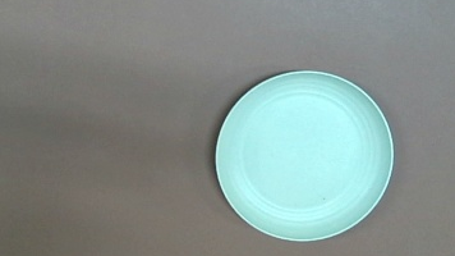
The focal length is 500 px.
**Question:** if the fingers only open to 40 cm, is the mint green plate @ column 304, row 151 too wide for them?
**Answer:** No.

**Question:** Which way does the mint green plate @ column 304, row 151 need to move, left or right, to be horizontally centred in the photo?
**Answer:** Left.

